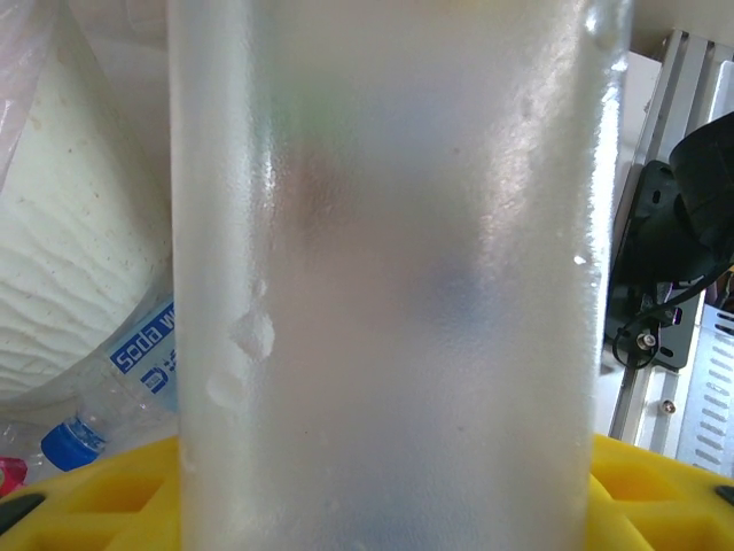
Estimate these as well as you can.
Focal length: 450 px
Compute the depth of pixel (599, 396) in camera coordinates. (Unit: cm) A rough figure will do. 34 cm
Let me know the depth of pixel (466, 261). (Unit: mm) 59 mm
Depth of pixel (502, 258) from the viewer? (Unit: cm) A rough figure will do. 6 cm
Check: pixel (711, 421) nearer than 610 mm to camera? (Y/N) Y
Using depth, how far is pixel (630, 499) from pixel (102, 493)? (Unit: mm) 77 mm
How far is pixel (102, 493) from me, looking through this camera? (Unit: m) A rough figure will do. 0.06 m
